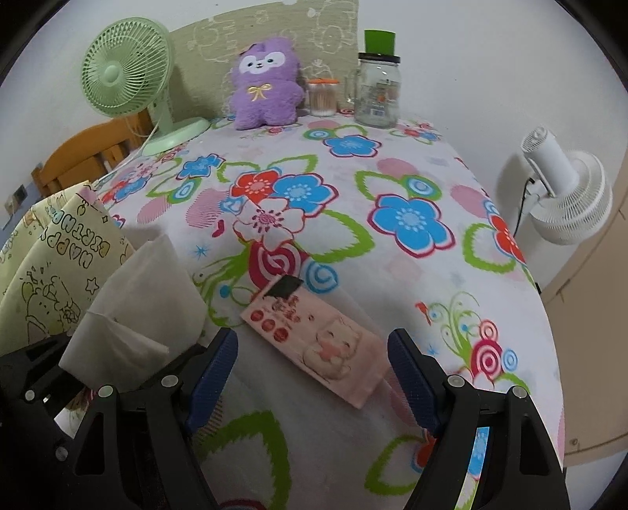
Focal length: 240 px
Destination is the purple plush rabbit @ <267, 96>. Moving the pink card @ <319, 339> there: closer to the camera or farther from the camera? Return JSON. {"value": "farther"}
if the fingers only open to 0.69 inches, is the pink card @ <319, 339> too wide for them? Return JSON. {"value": true}
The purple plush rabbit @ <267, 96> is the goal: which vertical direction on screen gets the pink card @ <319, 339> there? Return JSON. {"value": "up"}
